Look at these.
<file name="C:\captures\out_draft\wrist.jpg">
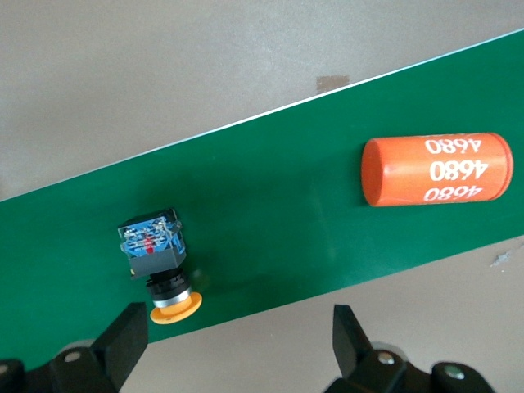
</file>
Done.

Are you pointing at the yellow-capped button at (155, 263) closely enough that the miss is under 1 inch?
nope

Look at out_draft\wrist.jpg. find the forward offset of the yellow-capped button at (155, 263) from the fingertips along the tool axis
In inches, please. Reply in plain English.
That'd be 2.2 inches.

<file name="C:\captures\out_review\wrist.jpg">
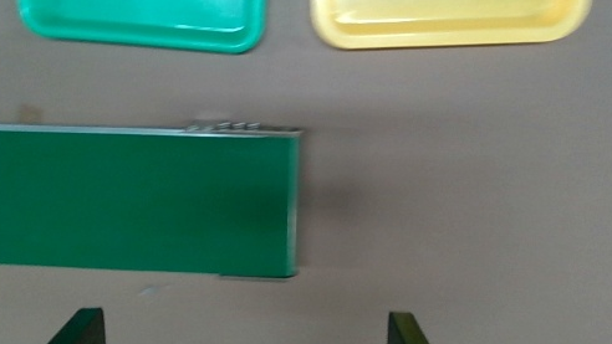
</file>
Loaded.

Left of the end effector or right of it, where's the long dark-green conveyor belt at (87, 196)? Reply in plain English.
Left, as far as I can tell.

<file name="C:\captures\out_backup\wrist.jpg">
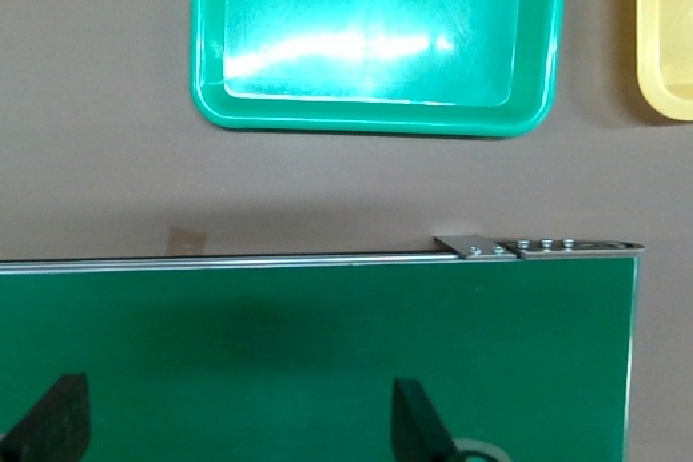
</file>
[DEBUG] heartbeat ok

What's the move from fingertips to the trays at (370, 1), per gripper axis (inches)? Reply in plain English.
The fingertips need to go 3.1 inches to the right, 7.0 inches up and 9.0 inches forward.

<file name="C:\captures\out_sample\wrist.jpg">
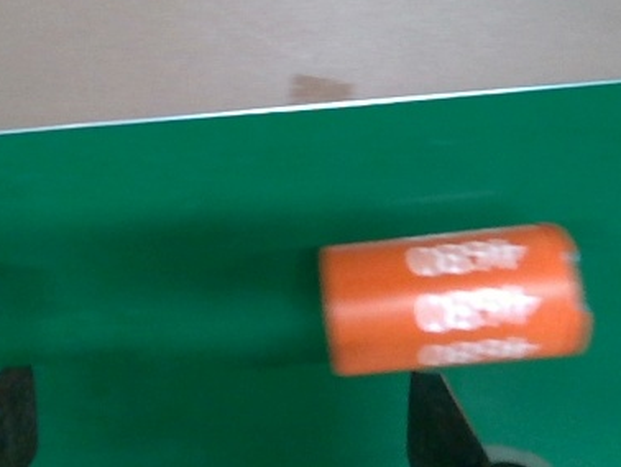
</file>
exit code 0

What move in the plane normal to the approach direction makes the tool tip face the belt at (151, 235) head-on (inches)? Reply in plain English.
1.3 inches to the left and 0.8 inches up.

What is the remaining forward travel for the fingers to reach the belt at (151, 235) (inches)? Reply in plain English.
About 3.2 inches.

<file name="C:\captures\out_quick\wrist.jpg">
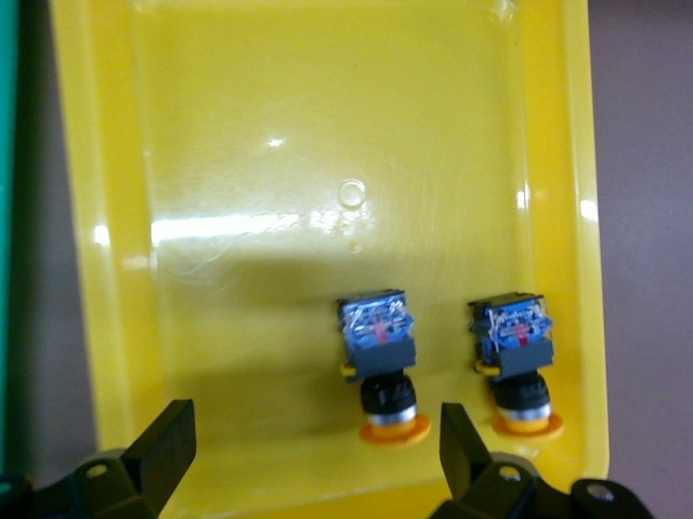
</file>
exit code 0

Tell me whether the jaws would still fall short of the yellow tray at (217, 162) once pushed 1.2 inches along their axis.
yep

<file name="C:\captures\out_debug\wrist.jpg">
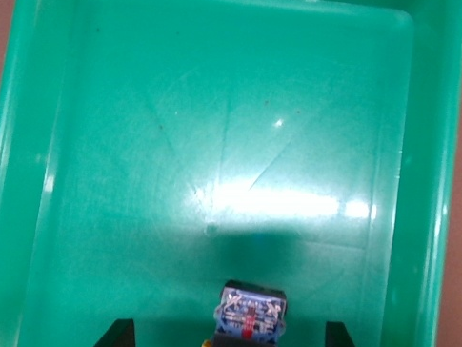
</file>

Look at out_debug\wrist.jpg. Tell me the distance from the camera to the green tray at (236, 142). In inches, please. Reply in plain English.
Its depth is about 8.7 inches.

